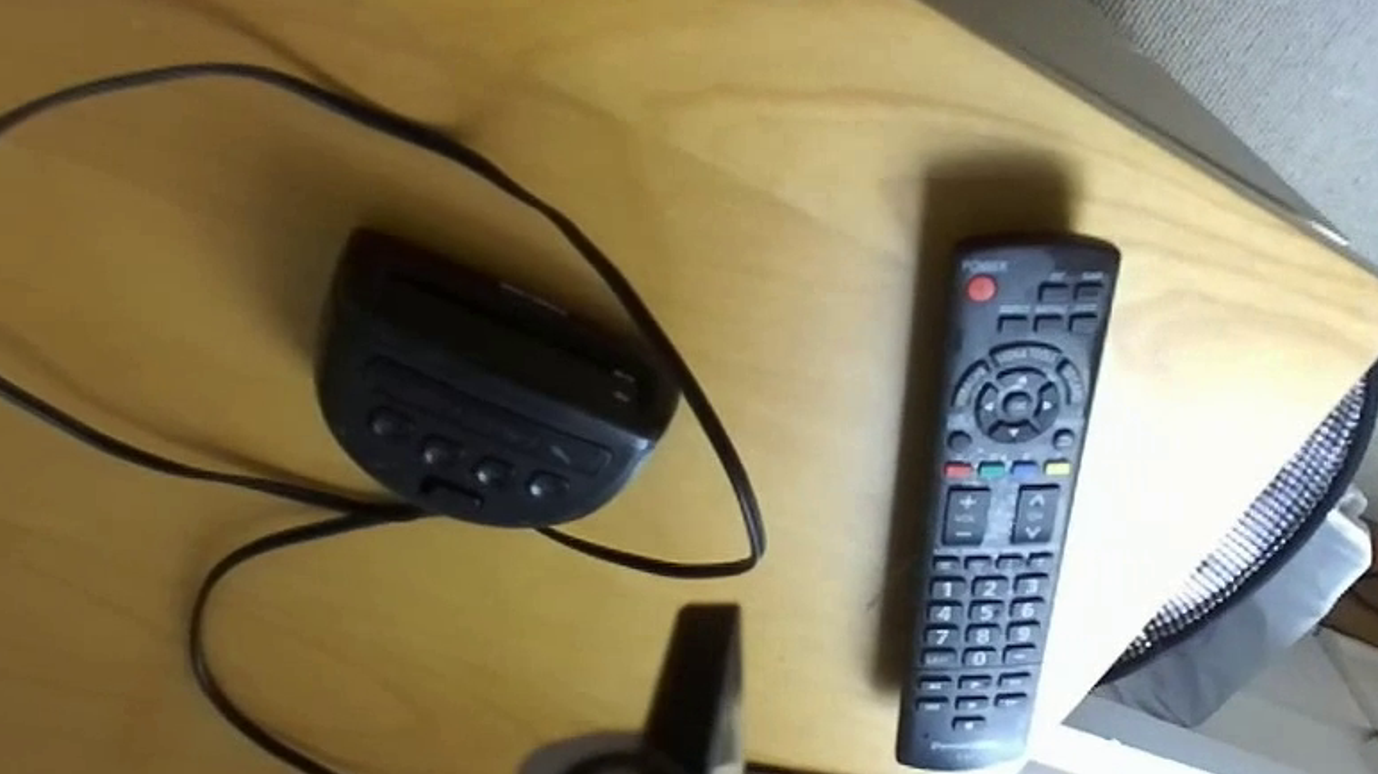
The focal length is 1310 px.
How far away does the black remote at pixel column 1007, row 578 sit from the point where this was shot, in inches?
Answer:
17.0 inches.
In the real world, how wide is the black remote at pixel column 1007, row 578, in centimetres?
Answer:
4.6 centimetres.
